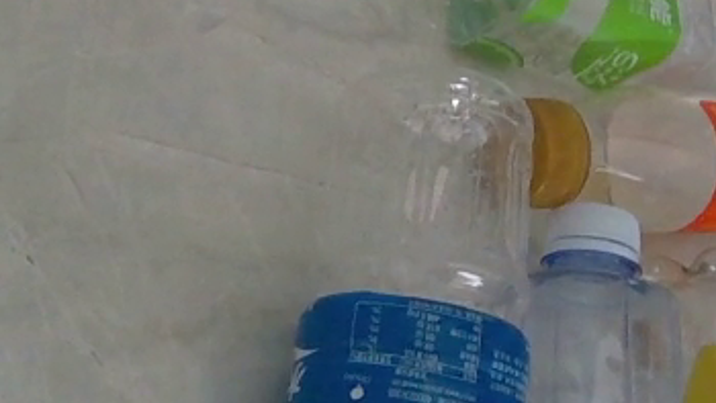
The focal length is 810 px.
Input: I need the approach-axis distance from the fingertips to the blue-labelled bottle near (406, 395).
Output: 7.4 cm from the fingertips.
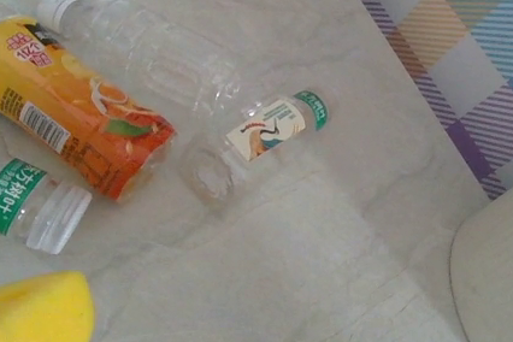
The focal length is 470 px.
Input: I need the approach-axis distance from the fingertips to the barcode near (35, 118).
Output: 19.2 cm from the fingertips.
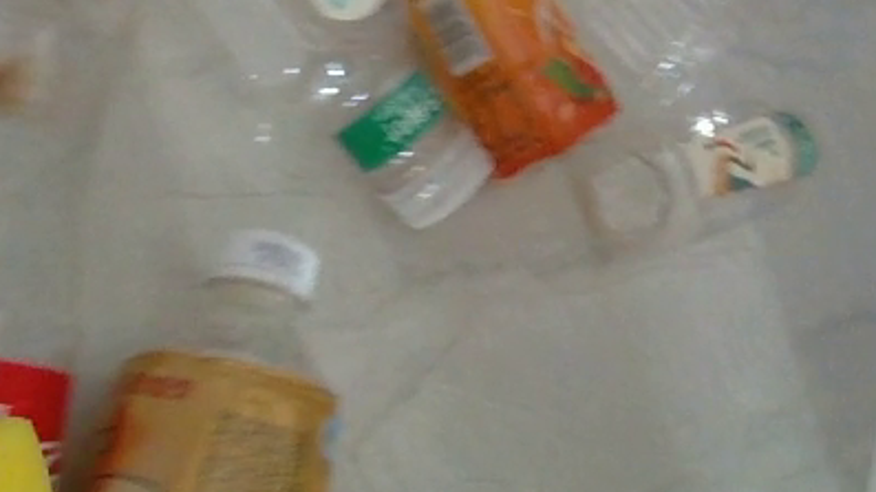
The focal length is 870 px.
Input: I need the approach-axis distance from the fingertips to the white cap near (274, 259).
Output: 14.8 cm from the fingertips.
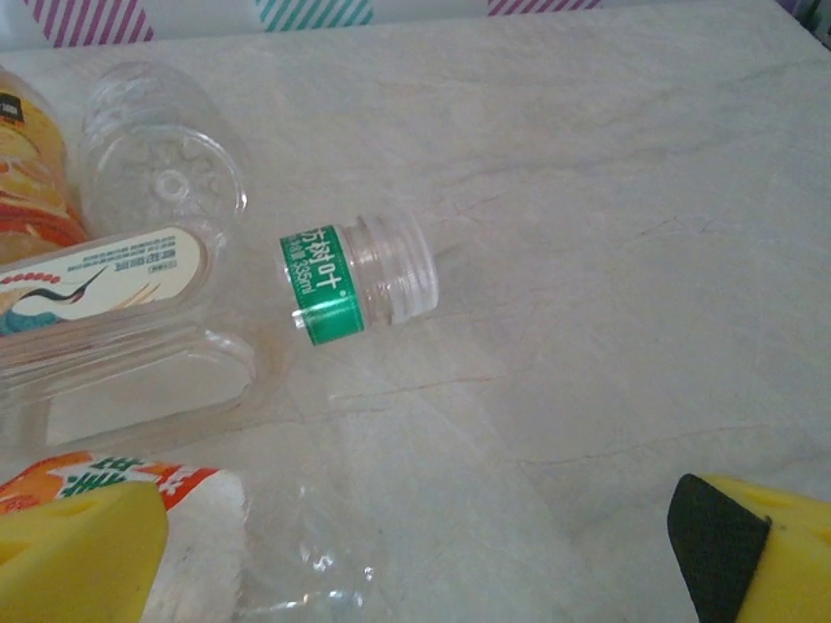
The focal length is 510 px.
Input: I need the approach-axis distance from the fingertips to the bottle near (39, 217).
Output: 11.1 cm from the fingertips.
